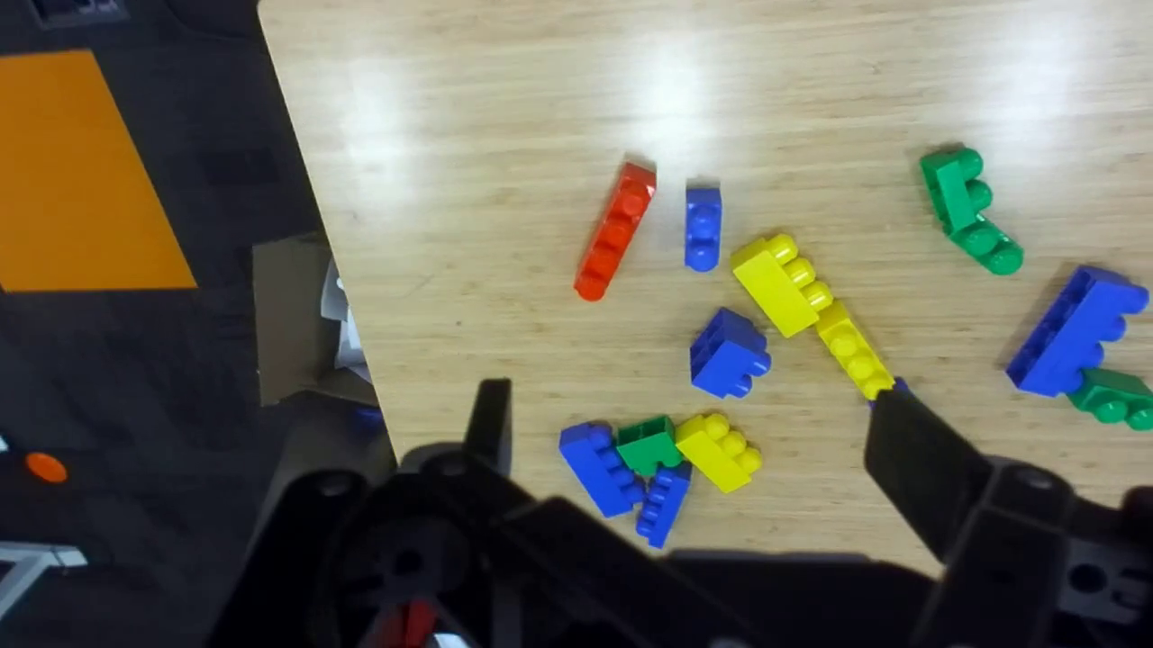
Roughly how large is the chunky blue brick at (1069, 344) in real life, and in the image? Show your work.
Real size ≈ 12.9 cm
Opposite edges: (1036, 392), (1120, 275)
Size in pixels = √((1120 - 1036)² + (392 - 275)²) = 144 px
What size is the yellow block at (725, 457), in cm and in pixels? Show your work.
Real size ≈ 10.3 cm
Opposite edges: (688, 420), (748, 480)
Size in pixels = √((748 - 688)² + (480 - 420)²) = 85 px
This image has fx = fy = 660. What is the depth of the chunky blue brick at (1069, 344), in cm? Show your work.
Distance from the camera = focal length · real size / size in pixels = 660 · 12.9 / 144 = 59.1 cm
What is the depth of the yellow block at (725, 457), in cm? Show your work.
Distance from the camera = focal length · real size / size in pixels = 660 · 10.3 / 85 = 80.0 cm
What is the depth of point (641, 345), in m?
0.728
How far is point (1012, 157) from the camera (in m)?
0.571
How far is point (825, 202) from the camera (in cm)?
61.3
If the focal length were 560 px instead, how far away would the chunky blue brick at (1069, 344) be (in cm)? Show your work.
Distance from the camera = focal length · real size / size in pixels = 560 · 12.9 / 144 = 50.2 cm
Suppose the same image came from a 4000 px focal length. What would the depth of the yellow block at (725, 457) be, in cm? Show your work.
Distance from the camera = focal length · real size / size in pixels = 4000 · 10.3 / 85 = 484.7 cm
